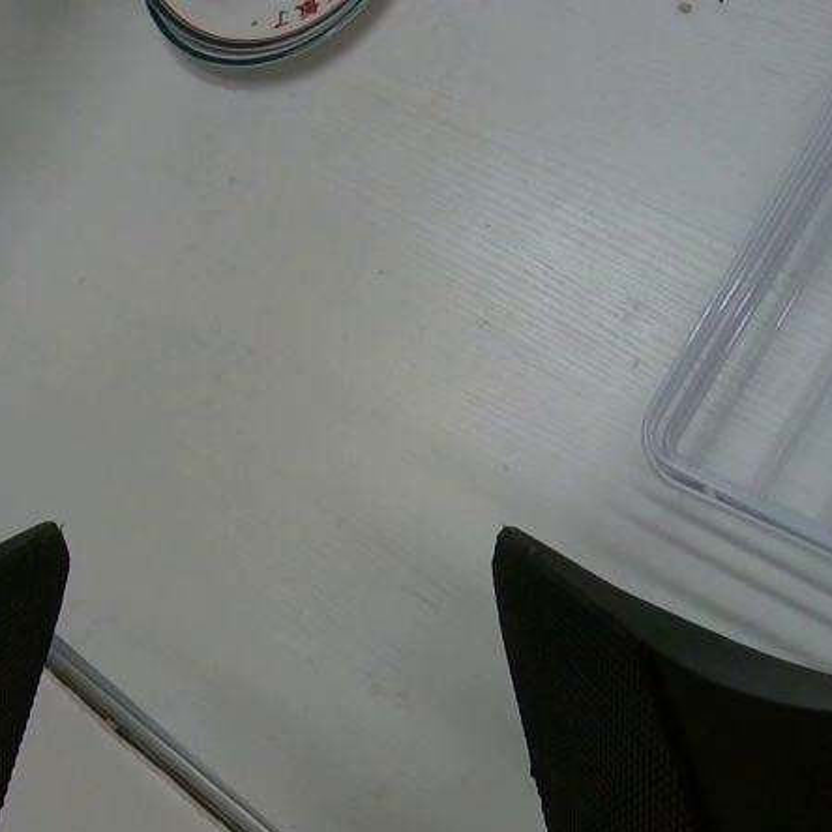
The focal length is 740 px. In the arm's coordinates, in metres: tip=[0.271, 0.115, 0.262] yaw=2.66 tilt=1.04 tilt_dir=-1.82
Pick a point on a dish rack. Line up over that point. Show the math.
Dish rack: at (780, 413)
Where the gripper would land: (477, 544)
Error right in the image ≈ 0.140 m
Error up in the image ≈ 0.061 m
Image right, in the arm's axes = (cos(yaw), sin(yaw)) = (cos(2.66), sin(2.66)) = (-0.886, 0.463)
Image up, in the arm's axes = (-sin(yaw), cos(yaw)) = (-0.463, -0.886)
Move = error right × image right + error up × image up = 0.140 × (-0.886, 0.463) + 0.061 × (-0.463, -0.886) = (-0.152, 0.011) m
Goal = tip + move = (0.271, 0.115) + (-0.152, 0.011) = (0.119, 0.126) m
Length of the move = √((-0.152)² + 0.011²) = 0.152 m
Lined up already (within 0.02 m)? 0.152 ≥ 0.02, so no
